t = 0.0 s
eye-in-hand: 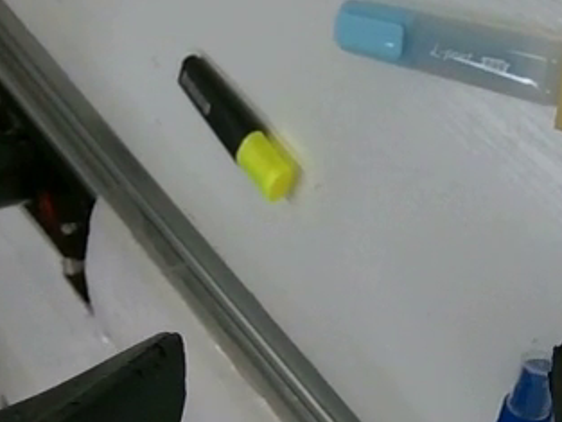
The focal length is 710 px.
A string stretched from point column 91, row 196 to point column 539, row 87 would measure 17.0 inches.
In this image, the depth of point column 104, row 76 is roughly 21.5 inches.
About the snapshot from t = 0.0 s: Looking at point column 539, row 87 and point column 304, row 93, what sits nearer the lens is point column 539, row 87.
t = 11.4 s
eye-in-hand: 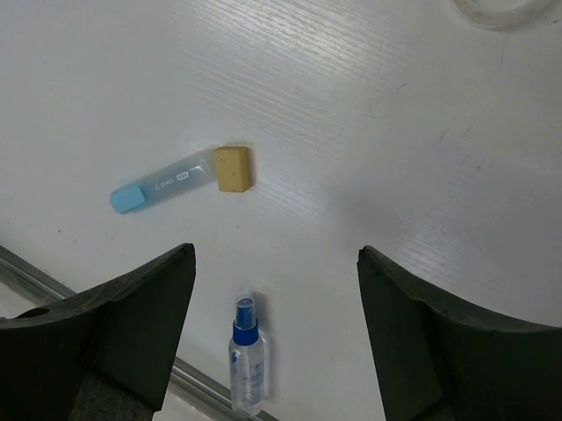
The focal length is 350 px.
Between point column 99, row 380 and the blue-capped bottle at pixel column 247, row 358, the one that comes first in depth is point column 99, row 380.
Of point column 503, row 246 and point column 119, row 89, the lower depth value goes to point column 503, row 246.
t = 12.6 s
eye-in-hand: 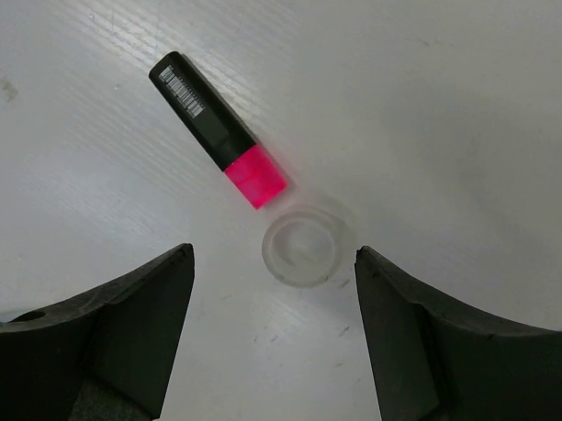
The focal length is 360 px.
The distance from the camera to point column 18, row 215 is 10.0 inches.
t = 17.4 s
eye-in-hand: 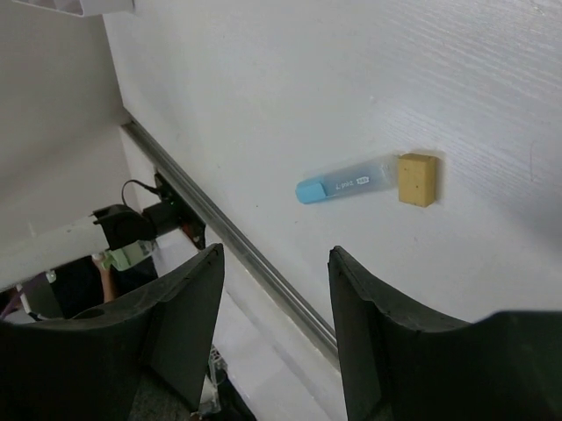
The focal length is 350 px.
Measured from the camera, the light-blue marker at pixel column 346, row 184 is 10.9 inches away.
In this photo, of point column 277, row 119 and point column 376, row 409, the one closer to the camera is point column 376, row 409.
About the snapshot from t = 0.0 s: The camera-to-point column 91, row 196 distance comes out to 23.9 inches.
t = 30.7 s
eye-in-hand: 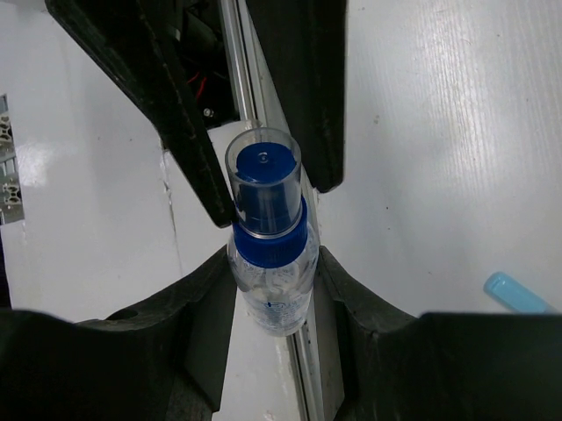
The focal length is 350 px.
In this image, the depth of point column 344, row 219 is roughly 14.8 inches.
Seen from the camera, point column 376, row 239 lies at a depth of 14.3 inches.
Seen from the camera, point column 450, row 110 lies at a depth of 12.9 inches.
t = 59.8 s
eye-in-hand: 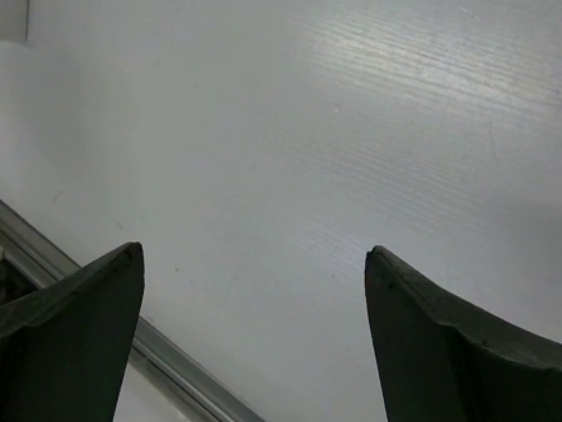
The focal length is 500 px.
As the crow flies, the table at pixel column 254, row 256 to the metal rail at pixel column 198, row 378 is 6.2 inches.
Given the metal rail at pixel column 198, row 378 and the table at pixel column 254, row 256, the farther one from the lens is the metal rail.
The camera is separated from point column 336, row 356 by 15.2 inches.
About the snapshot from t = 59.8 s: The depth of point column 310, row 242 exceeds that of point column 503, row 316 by 3.0 inches.
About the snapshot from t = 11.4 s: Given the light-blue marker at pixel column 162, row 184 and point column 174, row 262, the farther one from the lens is the light-blue marker at pixel column 162, row 184.
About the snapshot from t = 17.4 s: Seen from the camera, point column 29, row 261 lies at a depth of 20.7 inches.
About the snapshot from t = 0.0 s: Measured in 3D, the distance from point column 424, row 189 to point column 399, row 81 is 2.0 inches.
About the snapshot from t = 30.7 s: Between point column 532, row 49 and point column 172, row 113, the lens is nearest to point column 172, row 113.
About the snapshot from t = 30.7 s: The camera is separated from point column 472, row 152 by 12.7 inches.
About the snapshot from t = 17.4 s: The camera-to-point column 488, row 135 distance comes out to 7.5 inches.
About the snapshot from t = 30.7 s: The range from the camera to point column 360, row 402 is 2.4 inches.
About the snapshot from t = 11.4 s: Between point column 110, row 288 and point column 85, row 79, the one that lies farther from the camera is point column 85, row 79.
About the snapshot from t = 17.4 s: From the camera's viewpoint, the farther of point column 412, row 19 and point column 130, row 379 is point column 412, row 19.
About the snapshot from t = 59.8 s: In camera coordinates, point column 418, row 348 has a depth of 3.8 inches.
